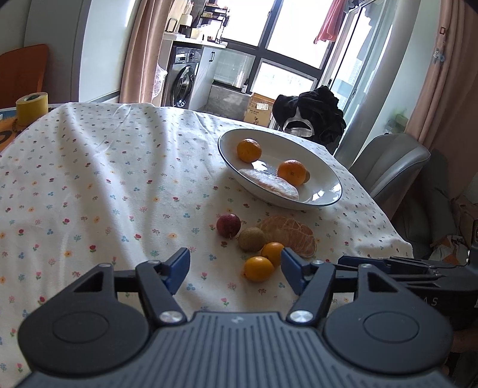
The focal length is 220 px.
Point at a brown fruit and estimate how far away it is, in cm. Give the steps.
Pixel: (251, 238)
Edges: (237, 239), (266, 239)
Size in the image = 266 − 237 = 29 px
Physical size ≈ 3.0 cm
Distance = focal length × physical size ÷ size in the image = 220 × 3.0 ÷ 29 = 22.8 cm
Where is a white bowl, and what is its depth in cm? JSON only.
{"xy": [325, 176], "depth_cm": 36.6}
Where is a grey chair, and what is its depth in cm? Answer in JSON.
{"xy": [391, 161], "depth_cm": 96.6}
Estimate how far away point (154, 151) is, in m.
0.317
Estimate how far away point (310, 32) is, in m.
1.991
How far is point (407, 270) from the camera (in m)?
0.168
